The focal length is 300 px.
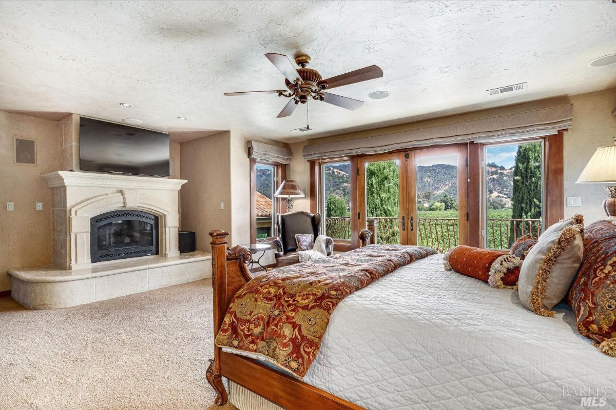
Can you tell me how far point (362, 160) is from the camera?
512 centimetres

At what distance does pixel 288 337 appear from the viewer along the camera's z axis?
1.34 metres

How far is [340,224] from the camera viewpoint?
5.46 meters

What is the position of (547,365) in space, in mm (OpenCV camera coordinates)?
(754, 504, 943)

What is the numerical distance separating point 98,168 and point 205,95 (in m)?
2.00

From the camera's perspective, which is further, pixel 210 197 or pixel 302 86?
pixel 210 197

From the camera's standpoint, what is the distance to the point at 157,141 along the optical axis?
4.76 metres

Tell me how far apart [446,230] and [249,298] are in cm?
372

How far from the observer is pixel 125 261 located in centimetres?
438

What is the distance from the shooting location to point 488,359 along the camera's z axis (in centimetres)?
102

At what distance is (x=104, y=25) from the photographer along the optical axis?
6.66 feet

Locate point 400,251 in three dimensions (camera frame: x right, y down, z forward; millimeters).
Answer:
(753, 378, 2439)

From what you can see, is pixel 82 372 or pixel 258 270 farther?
pixel 258 270

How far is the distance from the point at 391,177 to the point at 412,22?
118 inches

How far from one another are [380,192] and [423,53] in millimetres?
2709

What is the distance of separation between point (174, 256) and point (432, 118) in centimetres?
447

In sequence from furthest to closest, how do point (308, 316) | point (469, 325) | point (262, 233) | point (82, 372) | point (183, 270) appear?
point (262, 233), point (183, 270), point (82, 372), point (308, 316), point (469, 325)

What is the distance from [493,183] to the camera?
4.07m

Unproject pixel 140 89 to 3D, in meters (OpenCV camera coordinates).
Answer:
(-1.76, -1.21, 3.16)

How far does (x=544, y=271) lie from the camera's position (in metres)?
1.28

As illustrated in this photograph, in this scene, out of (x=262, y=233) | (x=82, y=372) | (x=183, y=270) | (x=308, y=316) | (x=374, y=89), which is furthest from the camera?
(x=262, y=233)

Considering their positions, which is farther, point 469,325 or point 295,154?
point 295,154

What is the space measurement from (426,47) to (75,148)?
4.34 metres
